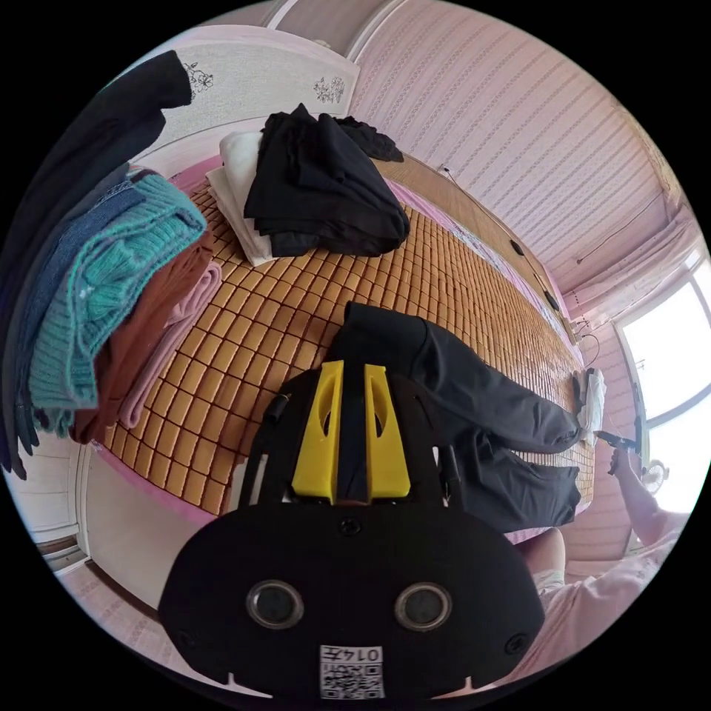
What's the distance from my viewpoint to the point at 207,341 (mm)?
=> 230 mm
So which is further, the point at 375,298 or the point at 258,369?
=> the point at 375,298
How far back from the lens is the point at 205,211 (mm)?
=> 288 mm
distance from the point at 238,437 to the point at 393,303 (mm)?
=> 328 mm
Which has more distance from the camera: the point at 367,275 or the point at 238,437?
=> the point at 367,275
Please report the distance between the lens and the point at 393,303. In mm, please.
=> 374 mm
